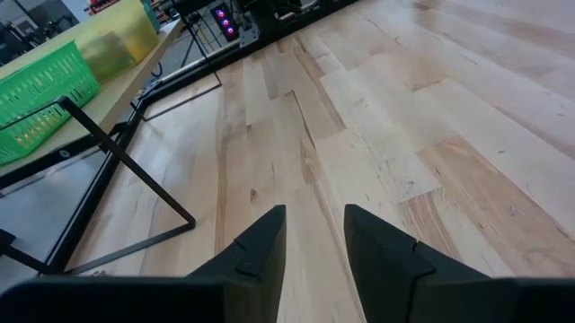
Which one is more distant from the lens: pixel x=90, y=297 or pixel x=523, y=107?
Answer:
pixel x=523, y=107
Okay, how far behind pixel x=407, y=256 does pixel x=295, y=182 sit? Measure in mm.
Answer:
248
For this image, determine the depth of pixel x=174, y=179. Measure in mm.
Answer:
422
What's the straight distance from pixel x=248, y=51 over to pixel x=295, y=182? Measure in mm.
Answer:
498
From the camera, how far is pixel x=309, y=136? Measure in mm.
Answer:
365
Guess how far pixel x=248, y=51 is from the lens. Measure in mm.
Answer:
703
